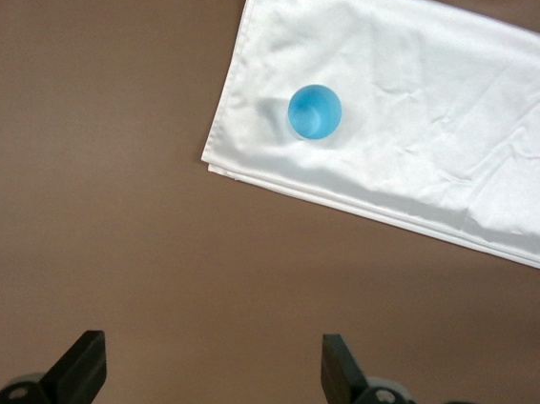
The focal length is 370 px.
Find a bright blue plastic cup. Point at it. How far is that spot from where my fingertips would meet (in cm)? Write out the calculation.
Where the fingertips would meet: pixel (214, 350), depth ≈ 16.4 cm
Bright blue plastic cup: pixel (314, 111), depth ≈ 54.1 cm
Ahead = object depth - fingertip depth = 54.1 - 16.4 = 37.7 cm
Right of the fingertips ≈ 12.3 cm
Down from the fingertips ≈ -20.9 cm
Straight-line distance = √(ahead² + right² + down²) = √(37.7² + 12.3² + (-20.9)²) = 44.8 cm
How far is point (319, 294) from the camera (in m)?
0.611
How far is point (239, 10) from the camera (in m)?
0.572
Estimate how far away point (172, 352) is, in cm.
61.8
